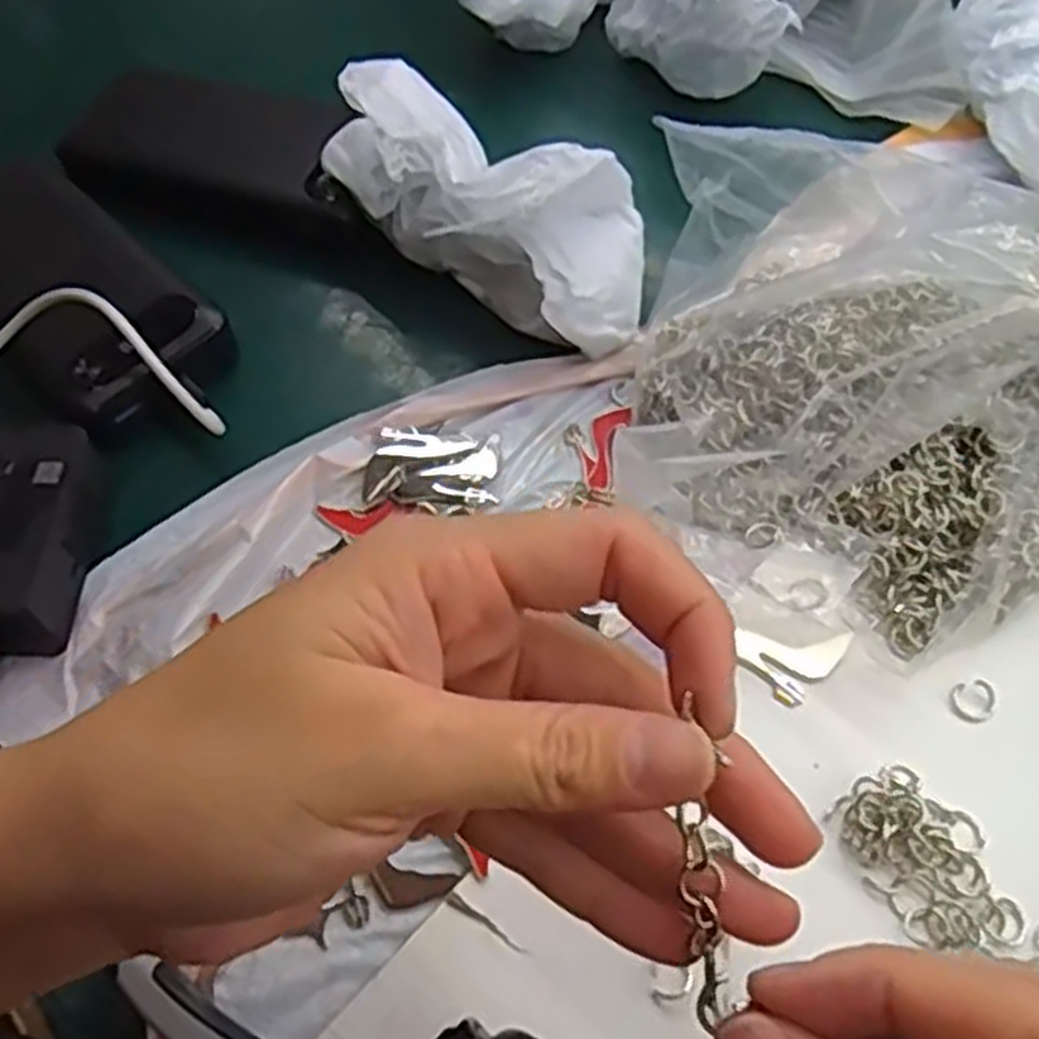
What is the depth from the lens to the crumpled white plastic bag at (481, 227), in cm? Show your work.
Opposite edges: (324, 146), (643, 285)
True size across the view ~ 14.0 cm
Size in pixels = sqrt((643 - 324)**2 + (285 - 146)**2) = 348 px
Focal length ~ 1000 px
Distance = focal length * true size / size in pixels = 1000 * 14.0 / 348 = 40.2 cm
